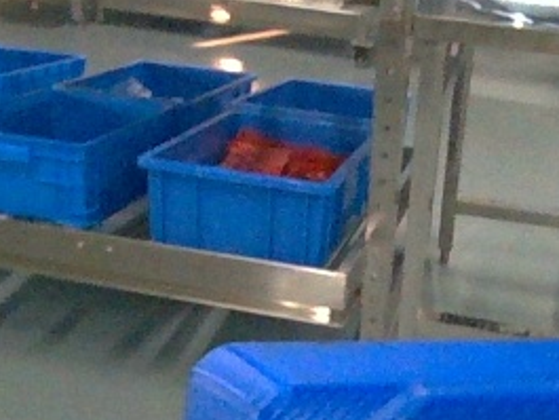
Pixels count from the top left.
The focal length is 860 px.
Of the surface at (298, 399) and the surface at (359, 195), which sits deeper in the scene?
The surface at (359, 195)
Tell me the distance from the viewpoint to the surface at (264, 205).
1.50 meters
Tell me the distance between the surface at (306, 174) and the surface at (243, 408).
1.72 meters
